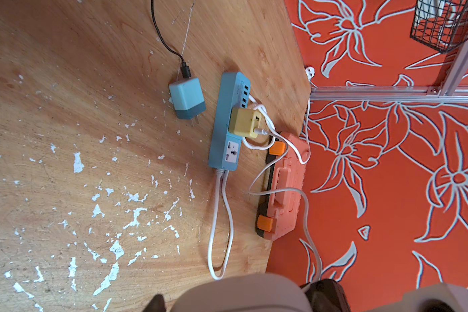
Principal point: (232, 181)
Question: Measured from the camera, what are the coordinates of the plug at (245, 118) along x right, y down, z forward? Please use millimetres.
Answer: (14, -91, 367)

